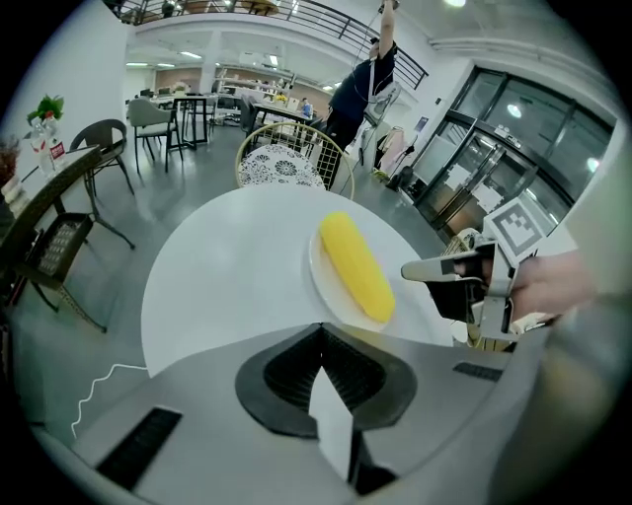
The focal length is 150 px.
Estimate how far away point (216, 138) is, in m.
1.913
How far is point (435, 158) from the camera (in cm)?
299.2
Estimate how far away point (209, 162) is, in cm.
143.7
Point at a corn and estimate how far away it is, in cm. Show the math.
Pixel: (348, 250)
Endpoints: (340, 278), (375, 258)
Size in the image = √((375 − 340)² + (278 − 258)²) = 40 px
Real size ≈ 5.1 cm
Depth = focal length × real size / size in the image = 150 × 5.1 / 40 = 19.1 cm
